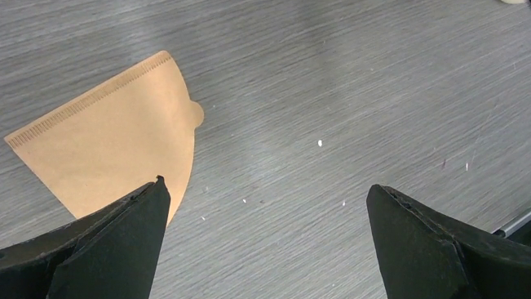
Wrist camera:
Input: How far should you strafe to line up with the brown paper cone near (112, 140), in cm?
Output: left 10.8 cm
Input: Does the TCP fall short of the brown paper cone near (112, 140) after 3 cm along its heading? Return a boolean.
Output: true
